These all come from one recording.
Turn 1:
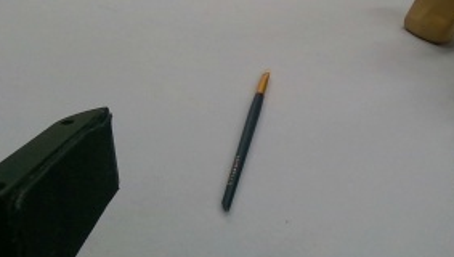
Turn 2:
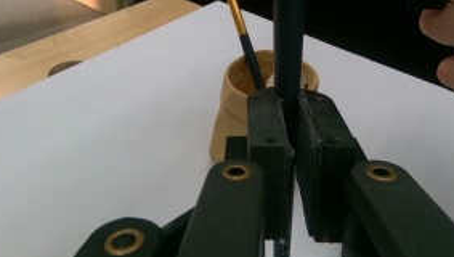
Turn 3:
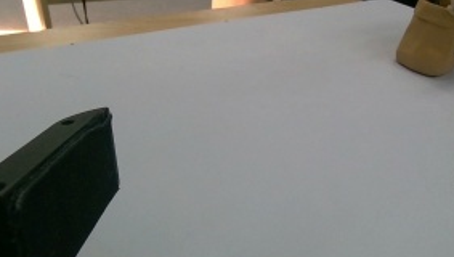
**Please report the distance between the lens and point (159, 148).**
24.7 centimeters

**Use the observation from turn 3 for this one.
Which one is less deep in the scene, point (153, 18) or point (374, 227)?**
Point (374, 227)

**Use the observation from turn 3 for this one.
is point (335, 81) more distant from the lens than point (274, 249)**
Yes

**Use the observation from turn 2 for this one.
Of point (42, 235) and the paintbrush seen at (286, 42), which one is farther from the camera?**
Point (42, 235)

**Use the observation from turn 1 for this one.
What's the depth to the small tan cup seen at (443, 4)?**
39.2 centimeters

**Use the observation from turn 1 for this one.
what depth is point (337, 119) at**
25.8 centimeters

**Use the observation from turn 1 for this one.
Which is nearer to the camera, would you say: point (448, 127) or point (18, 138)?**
Point (18, 138)

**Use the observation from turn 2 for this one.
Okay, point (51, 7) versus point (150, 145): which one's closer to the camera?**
Point (150, 145)

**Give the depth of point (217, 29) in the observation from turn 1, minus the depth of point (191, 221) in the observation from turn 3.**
14.5 centimeters

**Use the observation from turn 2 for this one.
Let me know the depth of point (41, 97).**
32.7 centimeters

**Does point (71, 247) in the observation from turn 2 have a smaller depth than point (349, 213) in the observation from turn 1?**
No

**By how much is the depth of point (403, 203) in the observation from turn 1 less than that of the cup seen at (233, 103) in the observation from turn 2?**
3.1 centimeters

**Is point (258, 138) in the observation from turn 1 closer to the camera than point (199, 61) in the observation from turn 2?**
Yes

